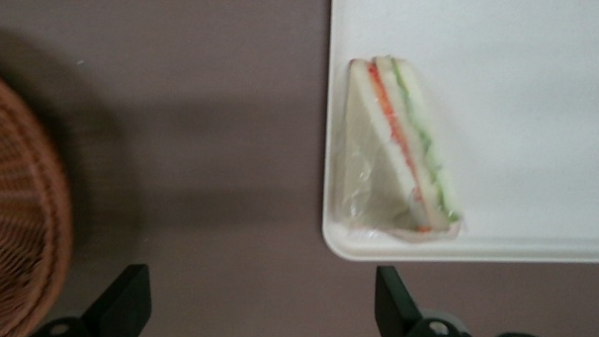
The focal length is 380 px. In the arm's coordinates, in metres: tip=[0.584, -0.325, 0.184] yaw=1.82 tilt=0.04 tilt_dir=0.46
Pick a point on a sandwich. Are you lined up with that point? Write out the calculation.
Sandwich: at (397, 194)
Going straight down, the gripper lands at: (277, 165)
Offset right in the image: about 0.082 m
Offset up in the image: about 0.002 m
Image right, in the arm's axes = (cos(yaw), sin(yaw)) = (cos(1.82), sin(1.82)) = (-0.247, 0.969)
Image up, in the arm's axes = (-sin(yaw), cos(yaw)) = (-0.969, -0.247)
Move = offset right * image right + offset up * image up = 0.082 * (-0.247, 0.969) + 0.002 * (-0.969, -0.247) = (-0.022, 0.079) m
Target = tip + move = (0.584, -0.325) + (-0.022, 0.079) = (0.562, -0.246) m
Distance to move = sqrt((-0.022)^2 + 0.079^2) = 0.082 m
Lined up (within 0.02 m)? 0.082 >= 0.02, so no
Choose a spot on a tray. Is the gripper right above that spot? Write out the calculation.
Tray: at (501, 29)
Going straight down, the gripper lands at: (277, 165)
Offset right in the image: about 0.188 m
Offset up in the image: about 0.115 m
Image right, in the arm's axes = (cos(yaw), sin(yaw)) = (cos(1.82), sin(1.82)) = (-0.247, 0.969)
Image up, in the arm's axes = (-sin(yaw), cos(yaw)) = (-0.969, -0.247)
Move = offset right * image right + offset up * image up = 0.188 * (-0.247, 0.969) + 0.115 * (-0.969, -0.247) = (-0.158, 0.154) m
Target = tip + move = (0.584, -0.325) + (-0.158, 0.154) = (0.426, -0.171) m
Distance to move = sqrt((-0.158)^2 + 0.154^2) = 0.221 m
Lined up (within 0.02 m)? 0.221 >= 0.02, so no
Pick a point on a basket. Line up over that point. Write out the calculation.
Basket: at (22, 192)
Going straight down, the gripper lands at: (277, 165)
Offset right in the image: about -0.220 m
Offset up in the image: about -0.017 m
Image right, in the arm's axes = (cos(yaw), sin(yaw)) = (cos(1.82), sin(1.82)) = (-0.247, 0.969)
Image up, in the arm's axes = (-sin(yaw), cos(yaw)) = (-0.969, -0.247)
Move = offset right * image right + offset up * image up = -0.220 * (-0.247, 0.969) + (-0.017) * (-0.969, -0.247) = (0.071, -0.209) m
Target = tip + move = (0.584, -0.325) + (0.071, -0.209) = (0.655, -0.534) m
Distance to move = sqrt(0.071^2 + (-0.209)^2) = 0.221 m
Lined up before moving (within 0.02 m)? 0.221 >= 0.02, so no
